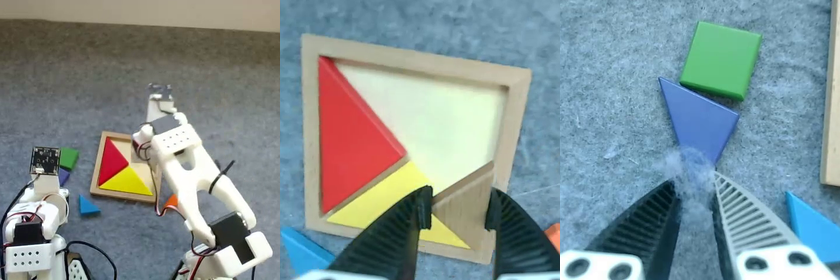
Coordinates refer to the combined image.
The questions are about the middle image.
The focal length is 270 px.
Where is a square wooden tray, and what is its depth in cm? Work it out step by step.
Pixel: (412, 60)
Opposite edges: (303, 133), (511, 167)
Apparent size = sqrt((511 - 303)^2 + (167 - 133)^2) = 211 px
Real size ≈ 11.9 cm
Distance from the camera = focal length * real size / apparent size = 270 * 11.9 / 211 = 15.2 cm
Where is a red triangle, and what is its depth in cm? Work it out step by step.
Pixel: (352, 138)
Opposite edges: (319, 135), (392, 133)
Apparent size = sqrt((392 - 319)^2 + (135 - 133)^2) = 73 px
Real size ≈ 4.1 cm
Distance from the camera = focal length * real size / apparent size = 270 * 4.1 / 73 = 15.2 cm
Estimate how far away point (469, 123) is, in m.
0.15
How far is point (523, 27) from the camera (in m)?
0.14
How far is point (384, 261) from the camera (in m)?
0.08
